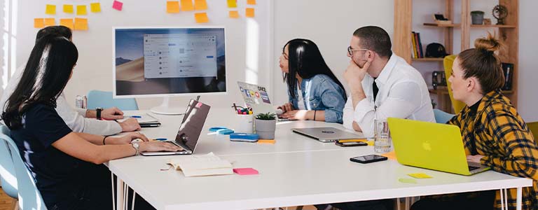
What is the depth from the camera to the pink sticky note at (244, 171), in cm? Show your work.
Opposite edges: (233, 171), (258, 171)
Actual span across the line of sight ~ 7.7 cm
Span in the image = 258 - 233 = 25 px
Focal length ~ 680 px
Distance = focal length * actual span / span in the image = 680 * 7.7 / 25 = 209.4 cm
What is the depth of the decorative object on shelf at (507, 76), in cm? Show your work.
Opposite edges: (507, 62), (507, 90)
Actual span across the line of sight ~ 24.0 cm
Span in the image = 90 - 62 = 28 px
Distance = focal length * actual span / span in the image = 680 * 24.0 / 28 = 582.9 cm
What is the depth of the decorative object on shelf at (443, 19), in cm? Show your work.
Opposite edges: (434, 20), (451, 20)
Actual span across the line of sight ~ 14.5 cm
Span in the image = 451 - 434 = 17 px
Distance = focal length * actual span / span in the image = 680 * 14.5 / 17 = 580.0 cm
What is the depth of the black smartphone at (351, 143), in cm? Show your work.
Opposite edges: (335, 143), (367, 144)
Actual span across the line of sight ~ 12.9 cm
Span in the image = sqrt((367 - 335)**2 + (144 - 143)**2) = 32 px
Distance = focal length * actual span / span in the image = 680 * 12.9 / 32 = 274.1 cm
